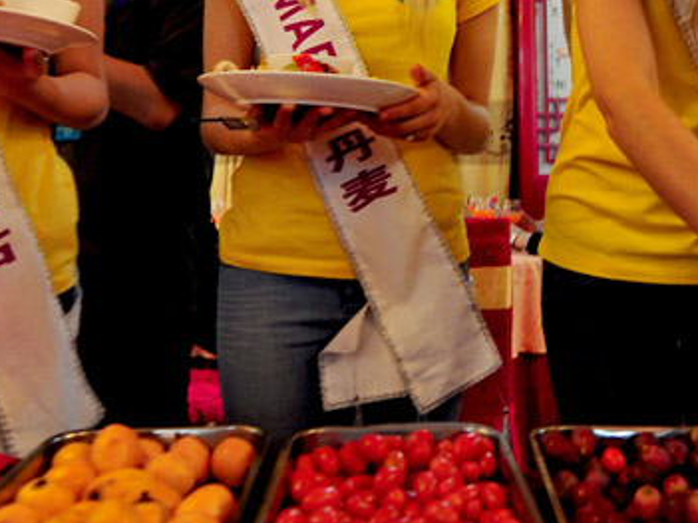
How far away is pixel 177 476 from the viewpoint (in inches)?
38.9

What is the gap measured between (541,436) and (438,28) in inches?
37.7

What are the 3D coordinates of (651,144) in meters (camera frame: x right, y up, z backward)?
(0.36, 0.14, -1.05)

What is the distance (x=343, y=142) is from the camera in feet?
5.54

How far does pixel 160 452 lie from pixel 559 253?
2.14ft

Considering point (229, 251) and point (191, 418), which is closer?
point (229, 251)

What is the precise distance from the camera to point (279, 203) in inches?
66.8

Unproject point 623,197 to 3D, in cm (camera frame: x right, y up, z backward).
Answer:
(40, 9, -130)

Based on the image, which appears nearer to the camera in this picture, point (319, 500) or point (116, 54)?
point (319, 500)

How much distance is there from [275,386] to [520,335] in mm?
1882

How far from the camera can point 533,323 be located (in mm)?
3330

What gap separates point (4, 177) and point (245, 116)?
39 centimetres

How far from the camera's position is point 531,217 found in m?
5.18

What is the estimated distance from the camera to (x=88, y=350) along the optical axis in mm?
2359

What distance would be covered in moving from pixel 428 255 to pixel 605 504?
2.97 feet

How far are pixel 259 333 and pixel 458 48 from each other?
2.21 ft

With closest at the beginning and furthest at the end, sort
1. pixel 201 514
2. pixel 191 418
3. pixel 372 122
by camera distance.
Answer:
pixel 201 514
pixel 372 122
pixel 191 418

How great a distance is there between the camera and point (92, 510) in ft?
2.90

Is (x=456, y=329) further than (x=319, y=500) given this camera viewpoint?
Yes

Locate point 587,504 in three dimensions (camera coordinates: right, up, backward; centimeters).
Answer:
(23, -23, -86)

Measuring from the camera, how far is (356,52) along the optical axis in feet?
5.76

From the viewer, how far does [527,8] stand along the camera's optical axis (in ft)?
17.6

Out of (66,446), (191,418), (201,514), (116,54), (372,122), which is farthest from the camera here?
(191,418)
